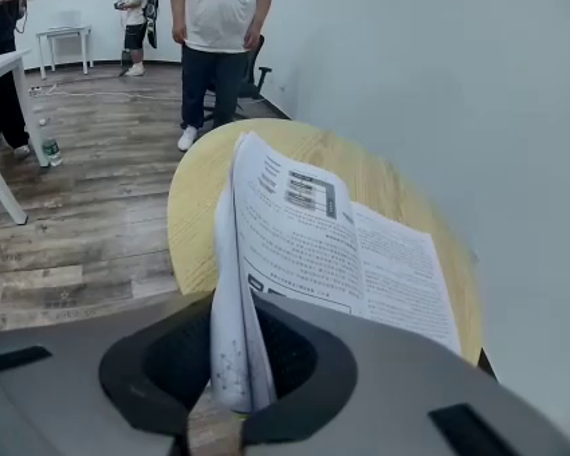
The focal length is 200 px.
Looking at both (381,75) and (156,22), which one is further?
(156,22)

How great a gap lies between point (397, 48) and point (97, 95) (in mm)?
3008

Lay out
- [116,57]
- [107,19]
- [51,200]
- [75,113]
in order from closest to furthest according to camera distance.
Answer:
1. [51,200]
2. [75,113]
3. [107,19]
4. [116,57]

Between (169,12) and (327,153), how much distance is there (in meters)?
4.006

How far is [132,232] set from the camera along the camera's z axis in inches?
32.47

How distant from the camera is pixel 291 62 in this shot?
193.7 centimetres

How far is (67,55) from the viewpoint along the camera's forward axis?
4.246 feet

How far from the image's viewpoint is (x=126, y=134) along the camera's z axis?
1.192 metres

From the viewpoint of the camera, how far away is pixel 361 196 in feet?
1.132

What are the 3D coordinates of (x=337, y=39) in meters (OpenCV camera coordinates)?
(0.601, -1.697, 1.451)

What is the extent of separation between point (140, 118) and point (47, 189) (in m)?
1.093

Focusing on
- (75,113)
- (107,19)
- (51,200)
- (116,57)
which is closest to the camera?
(51,200)

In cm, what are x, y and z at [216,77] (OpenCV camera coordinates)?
(-39.6, -96.1, 102.3)

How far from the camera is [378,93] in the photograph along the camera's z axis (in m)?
1.410

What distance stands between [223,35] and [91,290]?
1441 millimetres

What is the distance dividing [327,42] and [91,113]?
8.039 ft

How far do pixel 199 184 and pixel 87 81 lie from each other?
131.80 inches

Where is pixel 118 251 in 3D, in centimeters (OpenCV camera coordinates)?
(-75.0, 13.9, 74.4)

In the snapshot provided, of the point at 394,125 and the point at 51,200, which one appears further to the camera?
the point at 394,125

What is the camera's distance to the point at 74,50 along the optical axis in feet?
4.293

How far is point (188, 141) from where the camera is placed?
1.313 metres

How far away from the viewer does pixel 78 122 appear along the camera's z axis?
1030mm

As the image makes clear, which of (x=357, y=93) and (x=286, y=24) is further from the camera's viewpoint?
(x=286, y=24)
